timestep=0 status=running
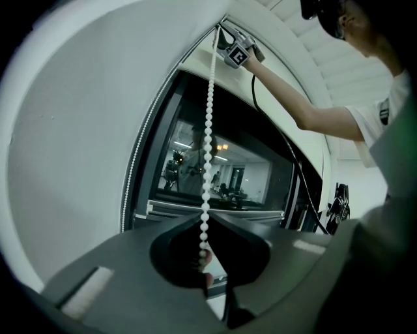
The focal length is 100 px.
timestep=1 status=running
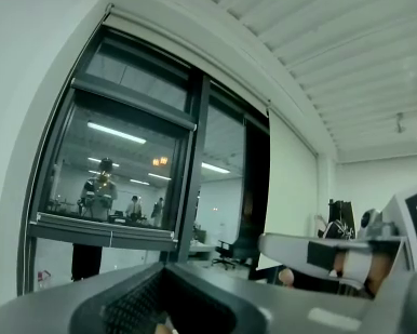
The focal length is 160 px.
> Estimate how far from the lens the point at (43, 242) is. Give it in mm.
510
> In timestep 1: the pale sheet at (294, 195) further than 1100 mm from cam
Yes.
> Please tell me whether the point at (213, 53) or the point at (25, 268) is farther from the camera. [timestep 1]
point at (213, 53)
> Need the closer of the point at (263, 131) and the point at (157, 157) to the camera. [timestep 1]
point at (157, 157)
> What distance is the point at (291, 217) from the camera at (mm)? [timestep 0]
508
